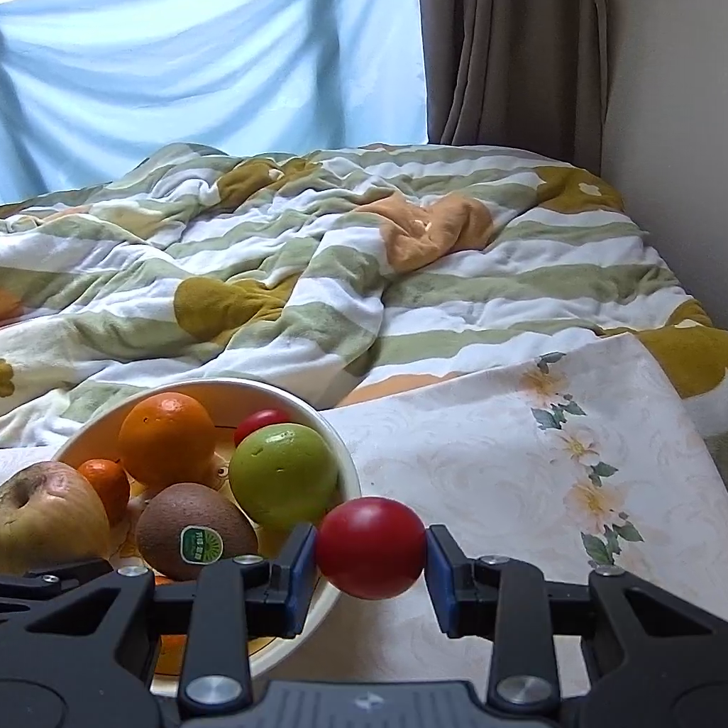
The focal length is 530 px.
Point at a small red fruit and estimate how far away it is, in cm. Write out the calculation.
Location: (369, 540)
Endpoints: (370, 497), (370, 599)
Size in the image = 599 − 497 = 102 px
Actual size ≈ 2.6 cm
Distance from the camera = focal length × actual size / size in the image = 530 × 2.6 / 102 = 13.5 cm
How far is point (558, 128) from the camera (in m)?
1.172
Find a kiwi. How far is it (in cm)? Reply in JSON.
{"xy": [188, 527], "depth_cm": 23.7}
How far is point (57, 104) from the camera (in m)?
1.108
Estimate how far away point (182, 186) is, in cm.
97.7
